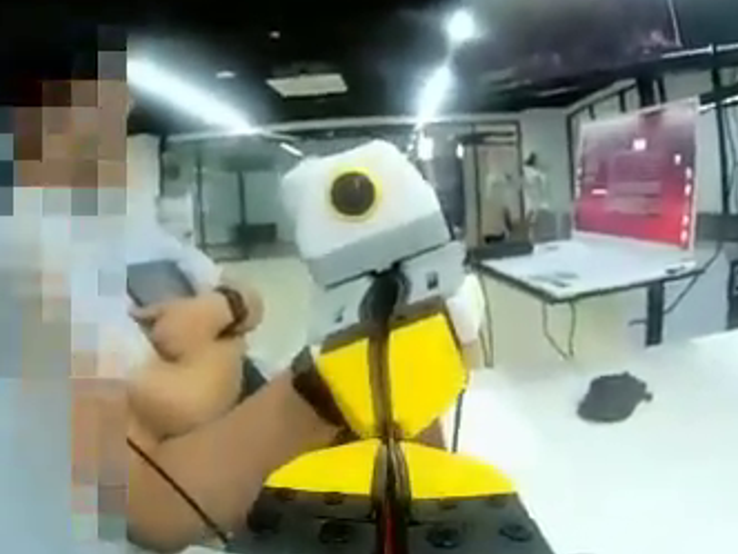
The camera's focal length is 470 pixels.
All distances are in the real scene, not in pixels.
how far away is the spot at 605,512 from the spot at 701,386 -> 285 mm.
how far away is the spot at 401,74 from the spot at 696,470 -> 4629 mm.
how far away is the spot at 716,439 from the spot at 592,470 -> 142 mm.
